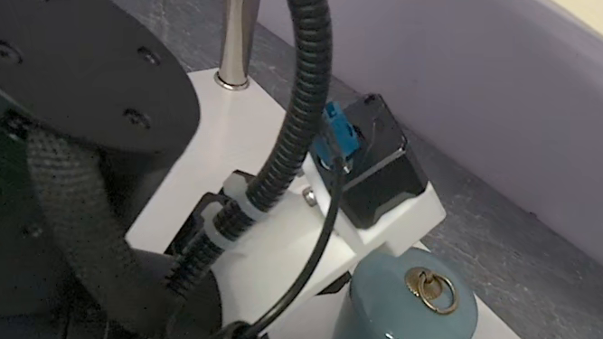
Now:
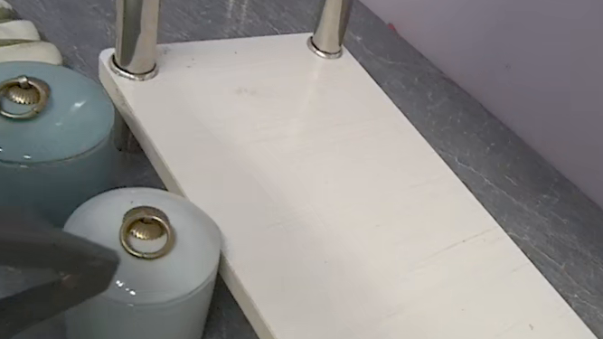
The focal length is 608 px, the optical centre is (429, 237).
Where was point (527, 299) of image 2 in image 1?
hidden
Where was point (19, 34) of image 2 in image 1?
out of view
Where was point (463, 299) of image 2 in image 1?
hidden
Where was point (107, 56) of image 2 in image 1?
hidden
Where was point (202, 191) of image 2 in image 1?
hidden
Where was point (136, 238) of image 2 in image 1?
hidden
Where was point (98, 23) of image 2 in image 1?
hidden
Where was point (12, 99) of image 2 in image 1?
out of view
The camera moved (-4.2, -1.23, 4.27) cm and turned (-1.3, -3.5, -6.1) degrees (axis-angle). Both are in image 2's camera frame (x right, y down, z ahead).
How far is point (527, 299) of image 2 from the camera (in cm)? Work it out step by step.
Same point in image 1: hidden, so can't triangulate
Depth by eye ≈ 42.4 cm
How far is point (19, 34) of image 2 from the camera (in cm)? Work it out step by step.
Same point in image 1: out of view, so can't triangulate
Depth by eye ≈ 46.8 cm
